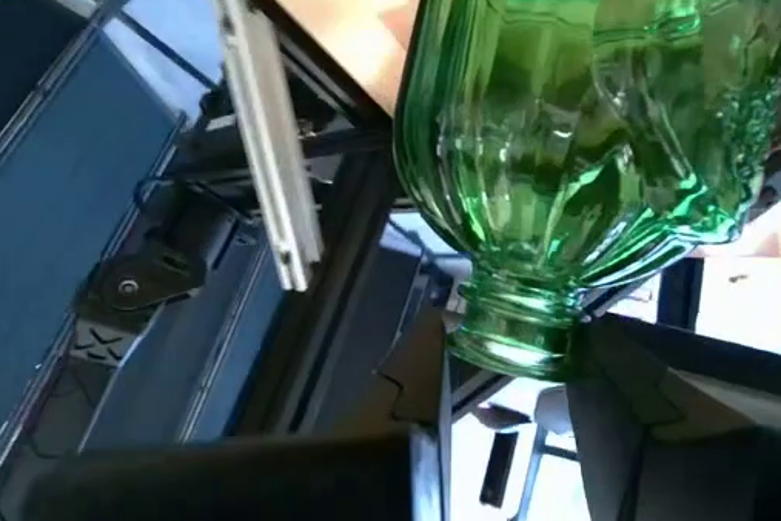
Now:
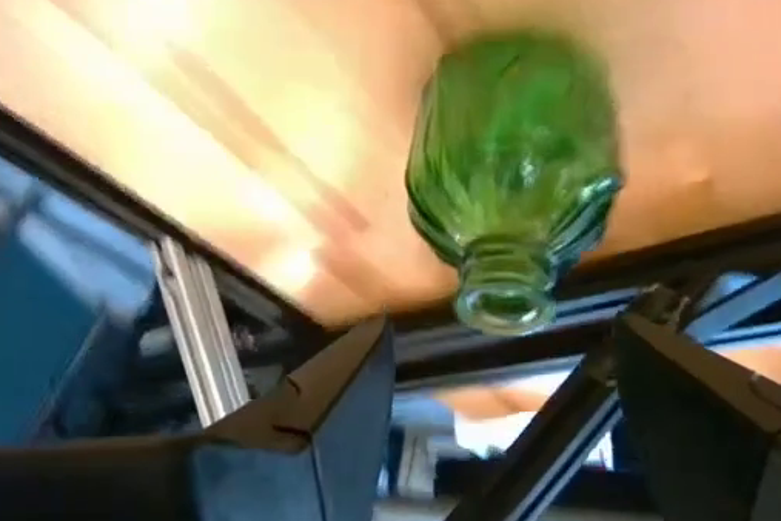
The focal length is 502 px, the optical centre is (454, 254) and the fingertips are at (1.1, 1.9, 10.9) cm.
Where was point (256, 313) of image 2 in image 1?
[320, 93]
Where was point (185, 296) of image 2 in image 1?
[247, 57]
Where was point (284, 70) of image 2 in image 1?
out of view
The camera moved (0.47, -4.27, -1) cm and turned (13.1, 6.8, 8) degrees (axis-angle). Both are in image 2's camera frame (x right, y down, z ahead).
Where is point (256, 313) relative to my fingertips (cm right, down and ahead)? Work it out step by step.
Same point in image 1: (320, 93)
Lens distortion: small
With the camera's turn undone = (320, 93) rotated by (-13.1, -6.8, -8) degrees = (247, 233)
Shift in y = 233 - 313 = -80 px
Pixels from centre = 233 - 254 = -21 px
Depth = (focal length * move down - pixels from centre * move ahead) / shift = (502 * (-4.27) - (-21) * (-1)) / (-80) = (-2143.54 - 21) / (-80) = -2164.54 / (-80) = 27.1 cm
Right of the camera = (x - centre x) * depth / focal length = (256 - 454) * 27.1 / 502 = -10.7 cm
Down from the camera = (y - centre y) * depth / focal length = (313 - 254) * 27.1 / 502 = 3.2 cm
Offset = (right, down, depth) - fingertips = (-10.7, 3.2, 27.1) - (1.1, 1.9, 10.9) = (-11.8, 1.3, 16.2) cm
Between the fingers? no
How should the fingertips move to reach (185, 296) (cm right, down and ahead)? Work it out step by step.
Same point in image 1: (247, 57)
Lens distortion: small
With the camera's turn undone = (247, 57) rotated by (-13.1, -6.8, -8) degrees = (169, 207)
Shift in y = 207 - 296 = -89 px
Pixels from centre = 207 - 254 = -47 px
Depth = (focal length * move down - pixels from centre * move ahead) / shift = (502 * (-4.27) - (-47) * (-1)) / (-89) = (-2143.54 - 47) / (-89) = -2190.54 / (-89) = 24.6 cm
Right of the camera = (x - centre x) * depth / focal length = (185 - 454) * 24.6 / 502 = -13.2 cm
Down from the camera = (y - centre y) * depth / focal length = (296 - 254) * 24.6 / 502 = 2.1 cm
Offset = (right, down, depth) - fingertips = (-13.2, 2.1, 24.6) - (1.1, 1.9, 10.9) = (-14.3, 0.2, 13.7) cm
Between the fingers? no
